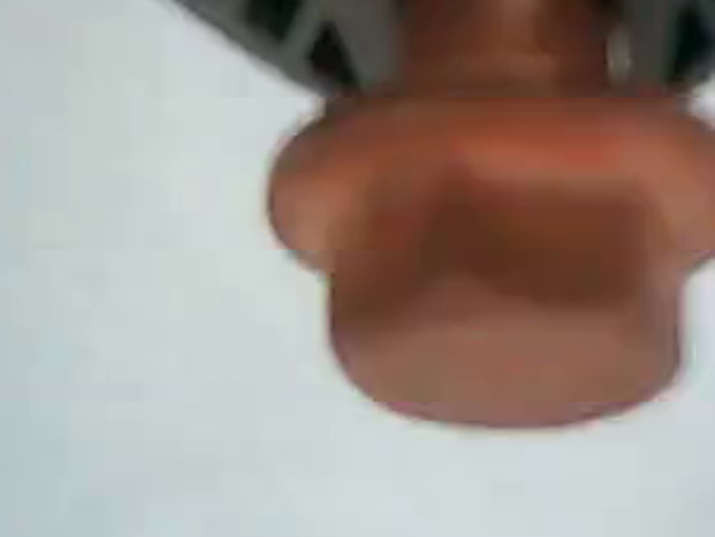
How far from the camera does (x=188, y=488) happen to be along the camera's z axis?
0.196 metres

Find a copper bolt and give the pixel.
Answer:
[507,245]

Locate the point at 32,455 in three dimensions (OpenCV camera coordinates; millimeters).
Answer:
(-60, 35, 192)

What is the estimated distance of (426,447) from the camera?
19.7 centimetres

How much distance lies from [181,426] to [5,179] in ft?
0.178

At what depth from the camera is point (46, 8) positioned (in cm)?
16.9

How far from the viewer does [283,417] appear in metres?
0.193

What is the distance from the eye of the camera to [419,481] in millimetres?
199

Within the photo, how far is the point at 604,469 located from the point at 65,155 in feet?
0.368

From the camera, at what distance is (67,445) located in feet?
0.630

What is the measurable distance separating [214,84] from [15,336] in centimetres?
5.7

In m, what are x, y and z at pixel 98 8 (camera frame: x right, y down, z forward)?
(-0.041, -0.042, 0.170)

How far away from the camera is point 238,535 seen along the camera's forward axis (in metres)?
0.200

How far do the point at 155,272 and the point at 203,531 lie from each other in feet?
0.171

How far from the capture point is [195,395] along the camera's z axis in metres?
0.191
